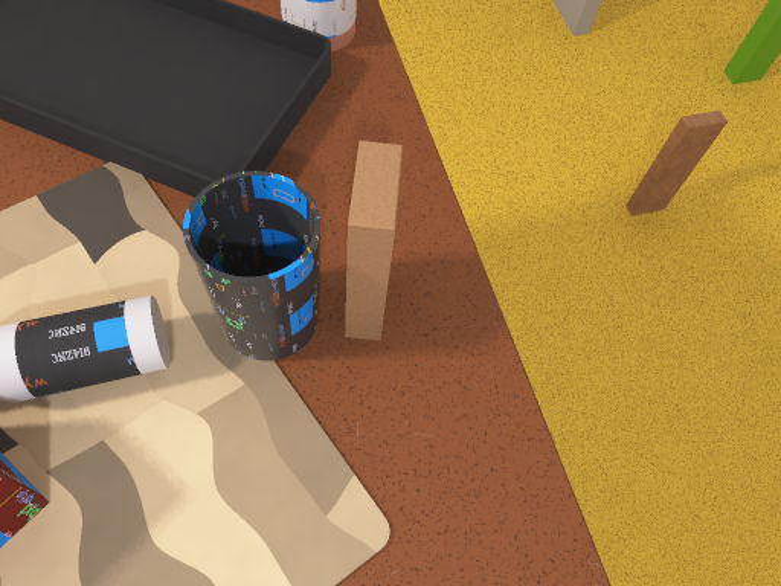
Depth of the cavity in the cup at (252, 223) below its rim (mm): 103
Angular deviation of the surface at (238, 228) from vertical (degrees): 2
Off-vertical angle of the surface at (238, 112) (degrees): 90
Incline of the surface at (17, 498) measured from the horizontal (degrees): 90
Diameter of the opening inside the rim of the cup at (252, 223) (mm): 66
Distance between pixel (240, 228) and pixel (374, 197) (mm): 105
